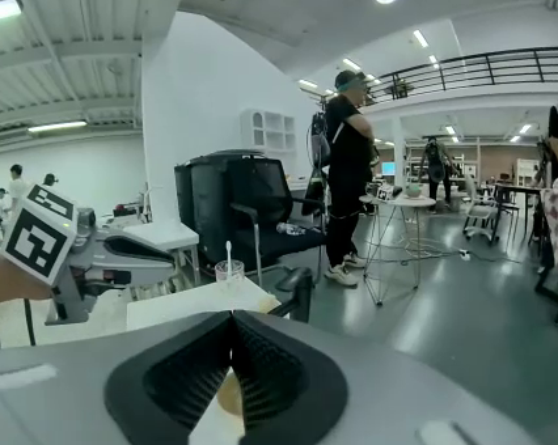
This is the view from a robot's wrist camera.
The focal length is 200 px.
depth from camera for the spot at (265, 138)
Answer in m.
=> approx. 2.959 metres
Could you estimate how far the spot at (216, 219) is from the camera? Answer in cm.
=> approx. 145.5 centimetres
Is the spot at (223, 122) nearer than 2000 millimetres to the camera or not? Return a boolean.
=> false
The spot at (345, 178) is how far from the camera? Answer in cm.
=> approx. 147.5 centimetres
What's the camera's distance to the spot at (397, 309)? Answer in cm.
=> approx. 123.4 centimetres
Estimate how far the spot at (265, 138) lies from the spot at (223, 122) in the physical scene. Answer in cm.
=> approx. 71.1 centimetres
